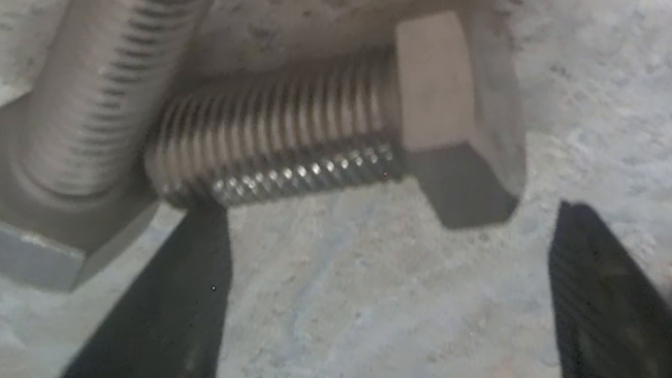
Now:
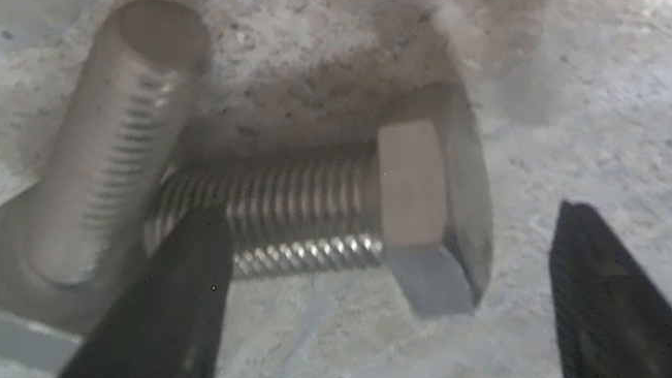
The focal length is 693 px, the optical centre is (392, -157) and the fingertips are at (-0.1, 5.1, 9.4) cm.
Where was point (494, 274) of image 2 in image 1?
[527, 197]
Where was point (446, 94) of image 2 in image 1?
out of view
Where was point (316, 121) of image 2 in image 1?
[336, 21]
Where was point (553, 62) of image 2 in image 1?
out of view
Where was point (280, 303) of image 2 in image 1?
[295, 230]
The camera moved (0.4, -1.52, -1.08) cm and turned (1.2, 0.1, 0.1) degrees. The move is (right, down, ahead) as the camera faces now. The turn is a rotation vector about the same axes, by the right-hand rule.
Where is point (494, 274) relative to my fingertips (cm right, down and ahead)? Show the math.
In image 1: (527, 197)
Lens distortion: small, but non-square pixels can throw off triangulation
Depth ≈ 12.3 cm
Right of the camera ≈ 1.8 cm
Down from the camera ≈ 7.1 cm
From the fingertips = (right, down, depth) - fingertips = (1.8, 7.1, 12.3) - (-0.1, 5.1, 9.4) = (1.9, 2.0, 2.9) cm
If I closed now, would that point be between the fingertips? no
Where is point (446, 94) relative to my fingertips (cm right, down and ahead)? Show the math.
In image 1: out of view, so can't triangulate
Depth ≈ 10.0 cm
Right of the camera ≈ 0.8 cm
Down from the camera ≈ 3.4 cm
From the fingertips = (right, down, depth) - fingertips = (0.8, 3.4, 10.0) - (-0.1, 5.1, 9.4) = (0.9, -1.7, 0.6) cm
If I closed now, would that point be between the fingertips? maybe
